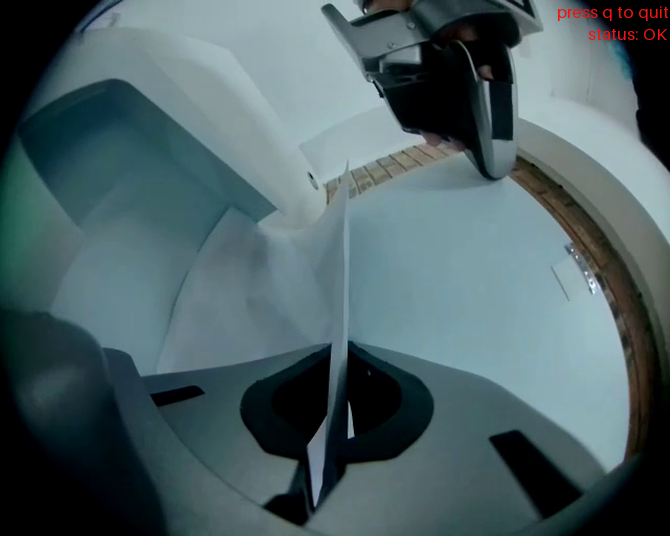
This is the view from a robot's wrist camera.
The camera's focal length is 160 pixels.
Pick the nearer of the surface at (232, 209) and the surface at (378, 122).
the surface at (232, 209)

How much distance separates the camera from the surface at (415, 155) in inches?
19 inches

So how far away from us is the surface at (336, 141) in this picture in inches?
21 inches

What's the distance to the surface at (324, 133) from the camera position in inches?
20 inches

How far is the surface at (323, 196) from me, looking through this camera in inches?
20 inches

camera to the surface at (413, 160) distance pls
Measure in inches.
19 inches

